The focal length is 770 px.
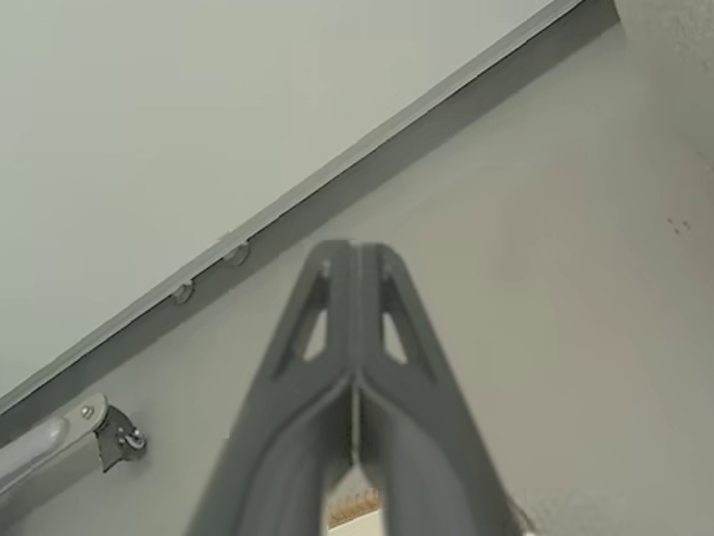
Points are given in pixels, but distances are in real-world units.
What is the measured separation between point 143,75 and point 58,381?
521mm

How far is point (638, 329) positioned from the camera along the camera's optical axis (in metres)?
0.590

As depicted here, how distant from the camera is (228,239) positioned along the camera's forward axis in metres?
0.853

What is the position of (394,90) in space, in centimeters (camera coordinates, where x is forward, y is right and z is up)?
(76.0, 3.7, 18.0)

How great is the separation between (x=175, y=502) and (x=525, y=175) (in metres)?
0.483

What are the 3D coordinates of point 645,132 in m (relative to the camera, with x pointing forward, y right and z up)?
(0.680, 0.257, 0.122)

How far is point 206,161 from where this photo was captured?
77.7 cm

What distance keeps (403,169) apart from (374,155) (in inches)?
2.36

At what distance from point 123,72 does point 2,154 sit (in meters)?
0.152

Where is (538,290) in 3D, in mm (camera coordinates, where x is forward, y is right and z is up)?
(662, 155, -19)

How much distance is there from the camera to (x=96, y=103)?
707 mm

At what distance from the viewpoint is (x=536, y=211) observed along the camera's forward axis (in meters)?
0.708

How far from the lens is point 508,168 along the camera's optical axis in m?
0.760

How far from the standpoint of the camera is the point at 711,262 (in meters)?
0.581

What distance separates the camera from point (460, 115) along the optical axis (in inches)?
33.19

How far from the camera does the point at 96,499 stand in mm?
873

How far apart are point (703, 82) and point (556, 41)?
0.487m
